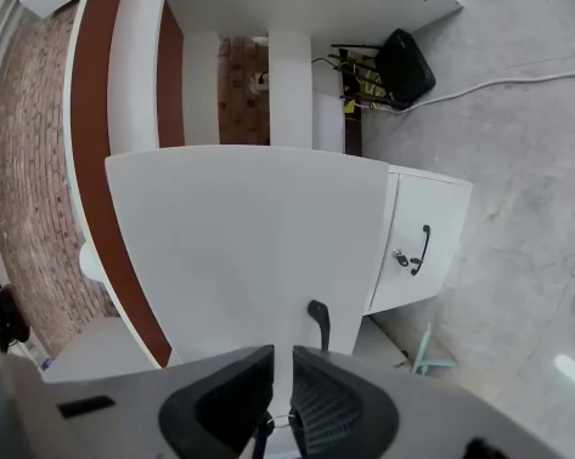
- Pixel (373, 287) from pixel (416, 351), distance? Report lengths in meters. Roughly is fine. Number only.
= 0.42
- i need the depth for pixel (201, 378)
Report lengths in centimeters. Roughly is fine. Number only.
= 5
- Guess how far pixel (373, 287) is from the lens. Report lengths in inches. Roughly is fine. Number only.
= 14
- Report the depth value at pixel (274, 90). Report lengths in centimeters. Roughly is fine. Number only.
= 58
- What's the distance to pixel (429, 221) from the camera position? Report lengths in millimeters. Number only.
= 341
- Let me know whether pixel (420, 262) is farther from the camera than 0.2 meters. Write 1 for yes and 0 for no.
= 1
